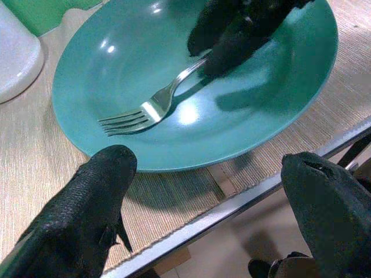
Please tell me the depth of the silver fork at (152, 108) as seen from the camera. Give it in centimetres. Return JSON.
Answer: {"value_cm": 19}
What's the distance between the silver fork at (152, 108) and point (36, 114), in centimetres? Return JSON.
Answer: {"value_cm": 13}
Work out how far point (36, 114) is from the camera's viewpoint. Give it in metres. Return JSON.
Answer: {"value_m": 0.24}
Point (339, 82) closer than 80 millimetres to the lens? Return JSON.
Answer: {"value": false}
